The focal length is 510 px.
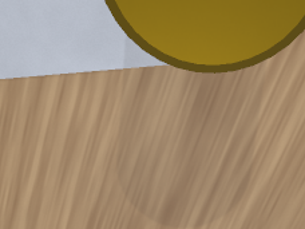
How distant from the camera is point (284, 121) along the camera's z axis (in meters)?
0.291

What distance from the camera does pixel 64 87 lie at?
11.62 inches

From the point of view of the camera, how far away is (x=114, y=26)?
27.8 centimetres

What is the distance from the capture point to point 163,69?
286 mm

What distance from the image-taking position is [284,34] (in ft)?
0.531

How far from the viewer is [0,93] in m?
0.300

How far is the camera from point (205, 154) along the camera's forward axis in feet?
0.995
